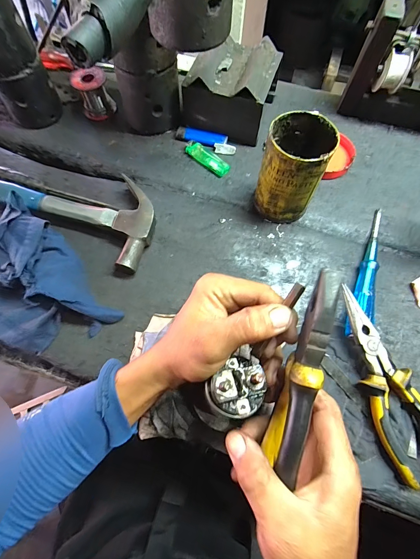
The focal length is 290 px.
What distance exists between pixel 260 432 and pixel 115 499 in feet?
1.11

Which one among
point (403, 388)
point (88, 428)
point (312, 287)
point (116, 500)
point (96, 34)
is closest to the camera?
point (96, 34)

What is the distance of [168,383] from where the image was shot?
25.5 centimetres

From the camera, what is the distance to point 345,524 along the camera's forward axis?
18.1cm

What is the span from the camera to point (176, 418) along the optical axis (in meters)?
0.30

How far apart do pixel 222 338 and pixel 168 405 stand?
14.4 centimetres

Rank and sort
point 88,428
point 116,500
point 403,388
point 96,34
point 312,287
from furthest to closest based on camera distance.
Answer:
1. point 116,500
2. point 312,287
3. point 403,388
4. point 88,428
5. point 96,34

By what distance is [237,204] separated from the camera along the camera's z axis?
0.42 meters

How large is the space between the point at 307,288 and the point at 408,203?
0.21 metres

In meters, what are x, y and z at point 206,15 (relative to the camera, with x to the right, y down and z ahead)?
(-0.003, -0.258, 0.283)

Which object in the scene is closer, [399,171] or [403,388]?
[403,388]

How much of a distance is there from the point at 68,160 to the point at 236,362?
42.8 cm

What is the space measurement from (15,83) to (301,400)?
541 millimetres

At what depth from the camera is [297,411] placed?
0.646 feet

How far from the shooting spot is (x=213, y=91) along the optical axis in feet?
1.32

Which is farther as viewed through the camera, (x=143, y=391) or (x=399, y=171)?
(x=399, y=171)

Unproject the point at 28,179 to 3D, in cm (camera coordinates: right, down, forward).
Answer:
(-25.9, -14.2, 41.2)

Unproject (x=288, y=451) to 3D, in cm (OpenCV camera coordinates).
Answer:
(5.3, 11.7, 19.7)

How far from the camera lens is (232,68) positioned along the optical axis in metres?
0.42

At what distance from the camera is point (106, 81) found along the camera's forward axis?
17.86 inches

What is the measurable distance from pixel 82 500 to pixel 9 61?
633 mm

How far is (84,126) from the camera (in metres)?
0.48

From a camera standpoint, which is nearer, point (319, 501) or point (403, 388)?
point (319, 501)
